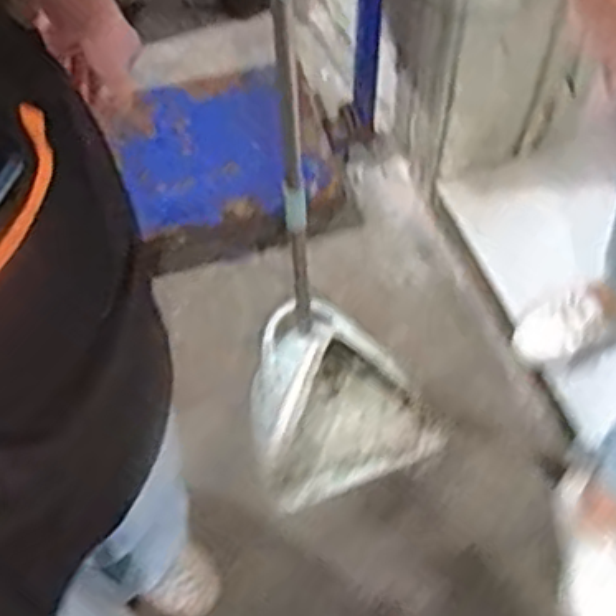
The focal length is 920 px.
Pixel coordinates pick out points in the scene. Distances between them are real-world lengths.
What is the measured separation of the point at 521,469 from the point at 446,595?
0.213 metres

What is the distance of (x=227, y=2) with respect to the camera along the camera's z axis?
1732 millimetres

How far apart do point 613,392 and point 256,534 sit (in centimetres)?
59.9

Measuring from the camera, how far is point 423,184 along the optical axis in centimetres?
156.0

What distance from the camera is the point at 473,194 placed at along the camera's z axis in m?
1.500

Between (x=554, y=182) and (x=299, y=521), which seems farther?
(x=554, y=182)

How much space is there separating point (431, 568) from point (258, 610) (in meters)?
0.239

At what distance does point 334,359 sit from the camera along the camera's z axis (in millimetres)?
1431

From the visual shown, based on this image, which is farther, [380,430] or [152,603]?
[380,430]

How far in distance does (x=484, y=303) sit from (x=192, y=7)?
81.0cm

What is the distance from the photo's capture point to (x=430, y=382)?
1445mm

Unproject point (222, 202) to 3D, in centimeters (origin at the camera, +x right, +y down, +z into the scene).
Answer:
(-13.7, -16.9, 147.2)

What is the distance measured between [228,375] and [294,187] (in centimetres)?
54.1

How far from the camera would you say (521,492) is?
1.304m

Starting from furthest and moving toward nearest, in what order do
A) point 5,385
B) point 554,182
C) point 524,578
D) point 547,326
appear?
point 554,182, point 547,326, point 524,578, point 5,385

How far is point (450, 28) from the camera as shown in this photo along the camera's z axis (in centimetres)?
121.5

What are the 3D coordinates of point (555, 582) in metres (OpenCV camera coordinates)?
(0.321, 0.354, 1.199)

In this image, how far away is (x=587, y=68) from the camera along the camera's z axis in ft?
4.544

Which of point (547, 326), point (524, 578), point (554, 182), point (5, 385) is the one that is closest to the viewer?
point (5, 385)

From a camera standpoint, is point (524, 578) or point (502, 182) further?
point (502, 182)

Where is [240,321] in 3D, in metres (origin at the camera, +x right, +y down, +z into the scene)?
(-0.110, 0.021, 1.510)

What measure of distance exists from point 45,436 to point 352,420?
33.24 inches

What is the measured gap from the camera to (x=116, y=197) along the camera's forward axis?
57.8 centimetres
